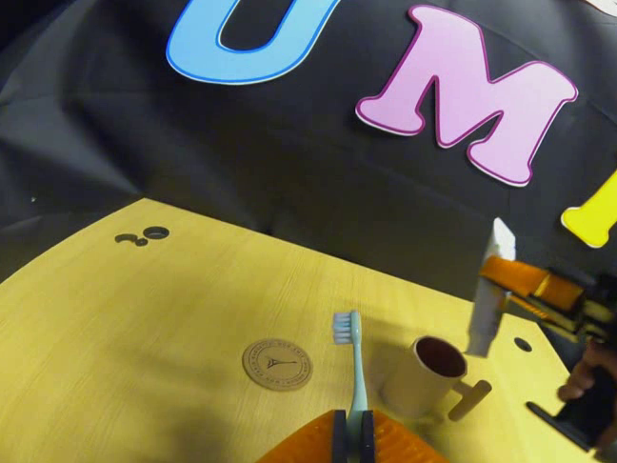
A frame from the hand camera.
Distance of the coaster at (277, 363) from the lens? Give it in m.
About 0.365m
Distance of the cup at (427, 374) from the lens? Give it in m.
About 0.275m
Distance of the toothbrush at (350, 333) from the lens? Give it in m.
About 0.166m
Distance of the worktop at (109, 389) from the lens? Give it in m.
About 0.251m
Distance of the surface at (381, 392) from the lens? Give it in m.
About 0.352m
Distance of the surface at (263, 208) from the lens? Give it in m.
About 0.645m
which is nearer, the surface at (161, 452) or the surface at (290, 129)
The surface at (161, 452)
